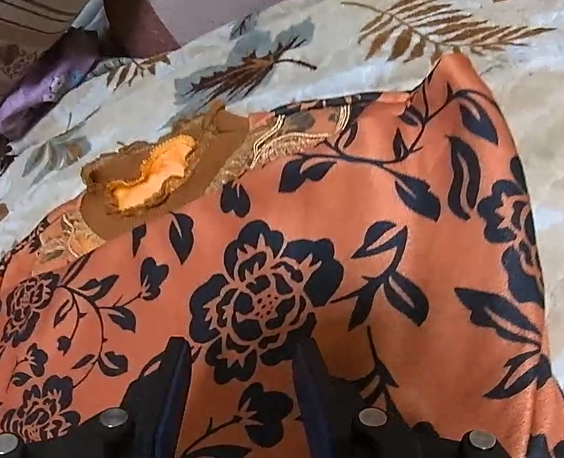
Pixel <315, 215> lies at roughly 165 millimetres from the camera.
Pixel <102, 91> lies at roughly 441 millimetres from the camera.
Pixel <186, 251> lies at roughly 190 millimetres from the camera.
Pixel <16, 318> lies at roughly 222 millimetres from the camera.
Pixel <426, 373> lies at roughly 115 millimetres from the camera.
Pixel <487, 408> lies at roughly 97 millimetres from the camera.
